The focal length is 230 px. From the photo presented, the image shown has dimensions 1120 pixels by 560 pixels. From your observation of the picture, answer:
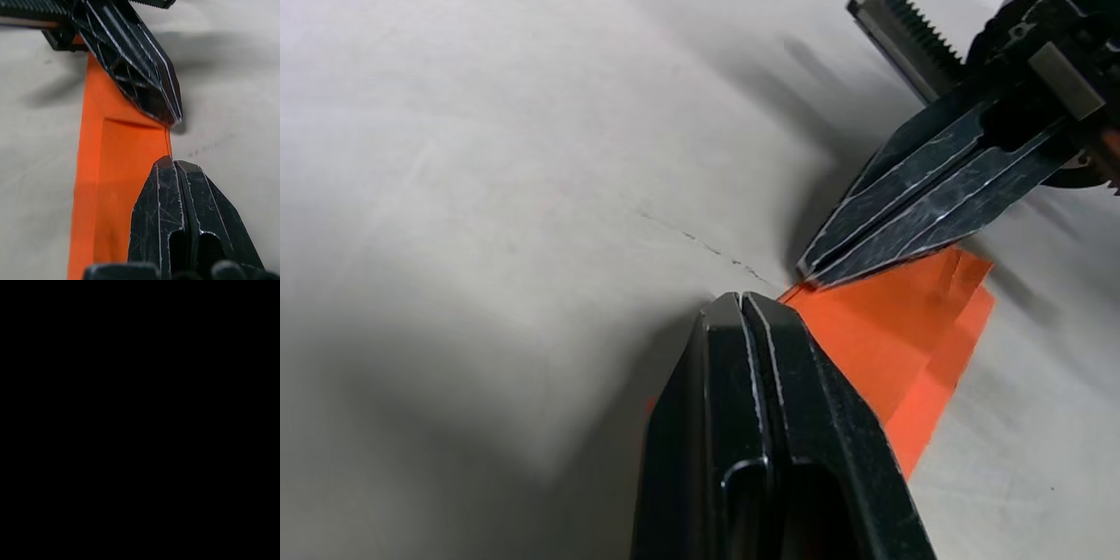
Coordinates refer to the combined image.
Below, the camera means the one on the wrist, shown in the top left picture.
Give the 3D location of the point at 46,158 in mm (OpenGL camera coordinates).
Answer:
(-39, -8, -102)

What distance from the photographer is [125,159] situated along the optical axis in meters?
0.10

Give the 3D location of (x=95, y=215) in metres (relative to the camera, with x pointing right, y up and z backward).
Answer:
(-0.016, -0.028, -0.088)

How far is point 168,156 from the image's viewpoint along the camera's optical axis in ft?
0.34

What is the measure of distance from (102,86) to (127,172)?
0.05 m

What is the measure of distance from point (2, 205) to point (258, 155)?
107 mm

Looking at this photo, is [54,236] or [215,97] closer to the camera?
[54,236]

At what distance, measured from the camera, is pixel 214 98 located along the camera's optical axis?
12.3cm

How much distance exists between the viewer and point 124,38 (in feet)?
0.34

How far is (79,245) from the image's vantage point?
0.270ft

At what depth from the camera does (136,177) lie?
0.10 m

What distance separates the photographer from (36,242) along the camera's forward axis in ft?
0.27

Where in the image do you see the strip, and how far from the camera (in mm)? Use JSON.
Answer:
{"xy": [110, 176], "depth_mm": 98}

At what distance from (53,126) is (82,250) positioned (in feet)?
0.18

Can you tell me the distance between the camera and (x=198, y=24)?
16.0cm

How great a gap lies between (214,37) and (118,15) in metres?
0.08

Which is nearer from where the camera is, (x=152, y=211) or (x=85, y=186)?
(x=152, y=211)

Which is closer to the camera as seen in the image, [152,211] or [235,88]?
[152,211]
